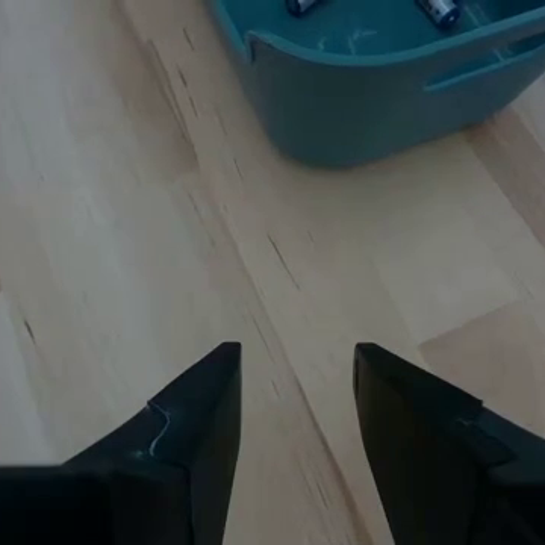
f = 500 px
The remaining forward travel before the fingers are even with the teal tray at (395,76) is 53 mm.
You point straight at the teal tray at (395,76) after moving 31 mm right and 59 mm up.
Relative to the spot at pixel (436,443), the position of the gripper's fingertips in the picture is higher.
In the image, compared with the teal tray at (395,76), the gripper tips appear lower.
